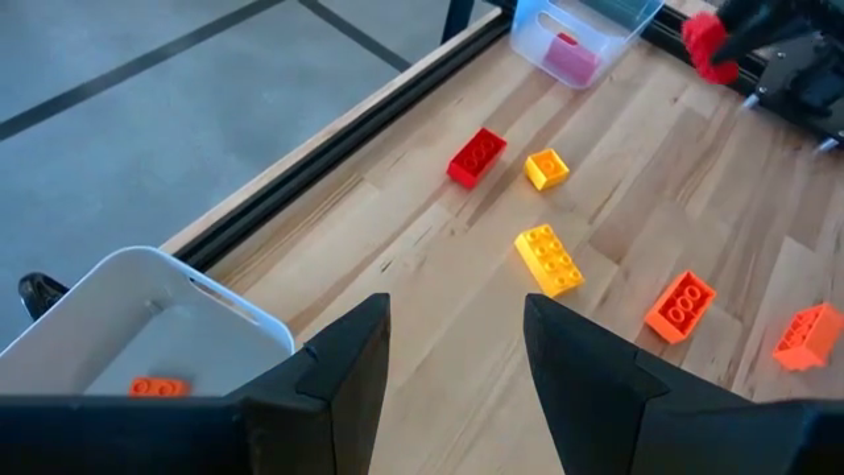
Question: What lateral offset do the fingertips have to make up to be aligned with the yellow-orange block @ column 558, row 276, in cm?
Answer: Right 10.7 cm.

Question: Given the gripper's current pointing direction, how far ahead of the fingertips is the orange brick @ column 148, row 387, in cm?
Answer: Roughly 14.4 cm.

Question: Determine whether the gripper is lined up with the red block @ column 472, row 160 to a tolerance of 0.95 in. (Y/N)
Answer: N.

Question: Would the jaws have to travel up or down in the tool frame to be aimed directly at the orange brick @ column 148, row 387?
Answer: Down.

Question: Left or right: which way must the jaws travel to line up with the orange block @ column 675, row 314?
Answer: Right.

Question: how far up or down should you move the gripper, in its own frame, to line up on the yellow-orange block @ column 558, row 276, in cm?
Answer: Down 10.3 cm.

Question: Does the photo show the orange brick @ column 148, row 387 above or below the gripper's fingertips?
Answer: Below.

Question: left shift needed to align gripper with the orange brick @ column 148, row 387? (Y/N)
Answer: Y.

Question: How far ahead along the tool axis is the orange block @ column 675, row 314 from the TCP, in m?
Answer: Roughly 0.240 m.

